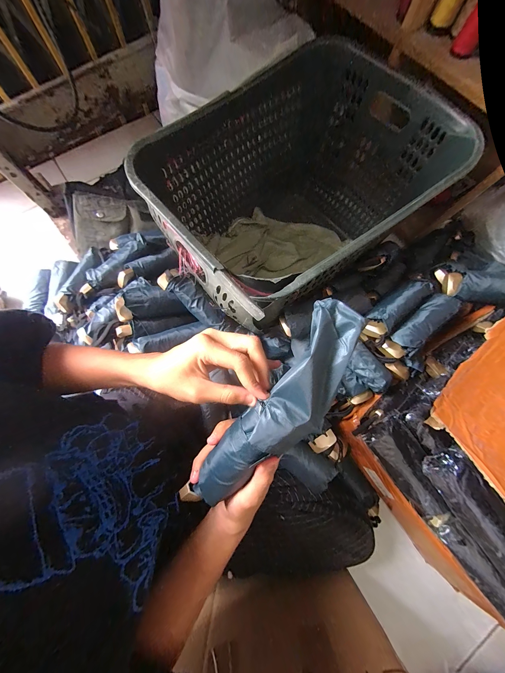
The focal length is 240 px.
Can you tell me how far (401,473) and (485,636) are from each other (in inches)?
19.34

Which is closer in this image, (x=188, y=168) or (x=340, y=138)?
(x=188, y=168)

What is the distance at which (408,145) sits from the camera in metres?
0.506

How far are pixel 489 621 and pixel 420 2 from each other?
1.237 meters

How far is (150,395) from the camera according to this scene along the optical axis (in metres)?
0.496

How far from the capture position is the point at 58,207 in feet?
2.228

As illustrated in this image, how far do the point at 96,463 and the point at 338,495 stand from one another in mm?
431

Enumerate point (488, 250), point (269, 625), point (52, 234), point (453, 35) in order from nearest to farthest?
point (269, 625) < point (453, 35) < point (488, 250) < point (52, 234)

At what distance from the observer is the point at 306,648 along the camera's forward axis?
0.320 meters

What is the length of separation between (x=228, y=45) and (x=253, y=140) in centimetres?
18.6

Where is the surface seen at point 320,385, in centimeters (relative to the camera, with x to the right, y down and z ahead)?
(6.2, 4.4, 21.5)

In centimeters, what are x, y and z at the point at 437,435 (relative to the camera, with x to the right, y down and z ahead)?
(32.2, 17.3, 41.1)

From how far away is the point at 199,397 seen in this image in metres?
0.227

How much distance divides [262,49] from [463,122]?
47.7cm

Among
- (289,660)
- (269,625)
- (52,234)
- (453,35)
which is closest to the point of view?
(289,660)

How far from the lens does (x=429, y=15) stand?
17.73 inches

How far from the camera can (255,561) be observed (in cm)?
43.2

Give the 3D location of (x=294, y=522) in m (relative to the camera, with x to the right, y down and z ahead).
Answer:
(0.079, 0.352, 0.445)

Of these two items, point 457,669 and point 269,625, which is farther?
point 457,669

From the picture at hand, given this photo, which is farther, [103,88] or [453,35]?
[103,88]

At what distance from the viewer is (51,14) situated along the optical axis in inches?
24.58

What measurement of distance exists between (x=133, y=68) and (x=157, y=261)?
0.516 metres

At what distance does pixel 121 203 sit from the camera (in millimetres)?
593
